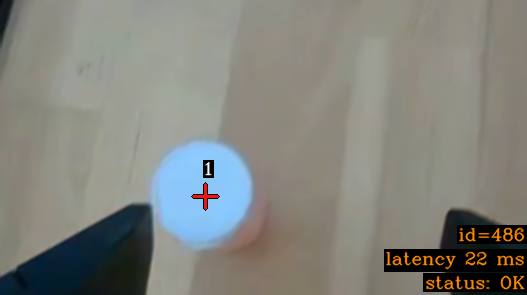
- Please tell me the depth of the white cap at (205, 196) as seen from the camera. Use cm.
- roughly 14.0 centimeters
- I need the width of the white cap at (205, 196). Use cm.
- roughly 2.7 centimeters
